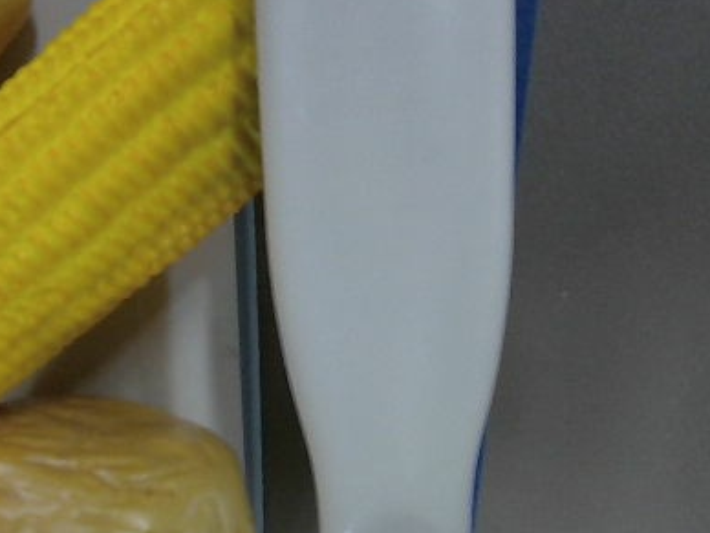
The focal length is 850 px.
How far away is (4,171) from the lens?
0.542ft

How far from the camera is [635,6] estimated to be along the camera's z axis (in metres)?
0.191

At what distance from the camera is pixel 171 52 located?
0.159m

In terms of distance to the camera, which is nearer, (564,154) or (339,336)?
(339,336)

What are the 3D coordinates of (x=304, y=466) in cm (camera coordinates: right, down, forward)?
(-1.3, 5.1, 21.3)

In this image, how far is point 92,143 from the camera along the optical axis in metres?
0.162

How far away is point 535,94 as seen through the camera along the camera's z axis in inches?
7.70

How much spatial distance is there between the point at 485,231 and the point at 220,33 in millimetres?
73

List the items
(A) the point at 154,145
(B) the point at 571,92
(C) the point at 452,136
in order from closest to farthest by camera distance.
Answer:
(C) the point at 452,136
(A) the point at 154,145
(B) the point at 571,92

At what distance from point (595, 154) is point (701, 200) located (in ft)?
0.083

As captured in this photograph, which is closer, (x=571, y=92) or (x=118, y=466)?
(x=118, y=466)

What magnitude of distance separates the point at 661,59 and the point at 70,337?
0.144 meters

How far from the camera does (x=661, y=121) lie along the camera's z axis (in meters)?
0.193

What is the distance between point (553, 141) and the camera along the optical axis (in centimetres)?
19.6

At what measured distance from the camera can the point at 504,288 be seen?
11.5 centimetres

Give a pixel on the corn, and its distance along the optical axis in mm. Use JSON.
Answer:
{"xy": [4, 295], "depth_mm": 170}

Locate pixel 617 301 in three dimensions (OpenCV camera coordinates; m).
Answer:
(0.061, 0.008, 0.199)

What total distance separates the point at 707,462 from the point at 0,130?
17.2 centimetres
